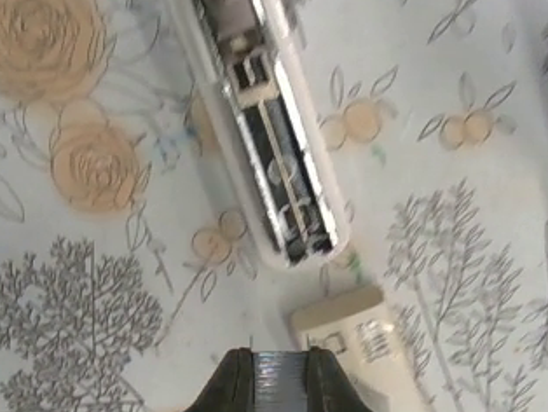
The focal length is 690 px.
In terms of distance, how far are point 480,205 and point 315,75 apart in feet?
0.22

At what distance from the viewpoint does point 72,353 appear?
0.728ft

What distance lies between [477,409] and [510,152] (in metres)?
0.09

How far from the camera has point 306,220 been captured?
196mm

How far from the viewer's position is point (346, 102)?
212 millimetres

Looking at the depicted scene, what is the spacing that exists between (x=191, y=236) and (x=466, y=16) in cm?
10.7

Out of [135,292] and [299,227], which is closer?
[299,227]

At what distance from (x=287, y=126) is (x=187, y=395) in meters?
0.10

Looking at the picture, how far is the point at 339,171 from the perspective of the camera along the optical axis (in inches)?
8.52

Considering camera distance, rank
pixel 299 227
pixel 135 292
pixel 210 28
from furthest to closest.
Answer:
pixel 135 292 → pixel 299 227 → pixel 210 28

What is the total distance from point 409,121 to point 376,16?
1.28 inches

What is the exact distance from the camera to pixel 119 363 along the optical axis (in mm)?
224

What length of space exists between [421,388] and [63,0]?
0.17 metres

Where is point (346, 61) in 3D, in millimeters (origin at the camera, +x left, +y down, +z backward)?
(-22, -43, -209)

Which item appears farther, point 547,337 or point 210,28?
point 547,337

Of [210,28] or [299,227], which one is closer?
[210,28]

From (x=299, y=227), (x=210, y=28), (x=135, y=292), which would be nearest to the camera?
(x=210, y=28)

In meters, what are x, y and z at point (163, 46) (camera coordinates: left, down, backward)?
(0.032, -0.046, -0.205)

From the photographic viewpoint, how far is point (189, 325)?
223 millimetres

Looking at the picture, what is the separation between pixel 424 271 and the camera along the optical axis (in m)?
0.22

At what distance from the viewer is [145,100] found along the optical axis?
20.8 centimetres

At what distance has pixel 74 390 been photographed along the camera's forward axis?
224 mm

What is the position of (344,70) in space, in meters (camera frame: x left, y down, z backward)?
(-0.021, -0.040, -0.210)
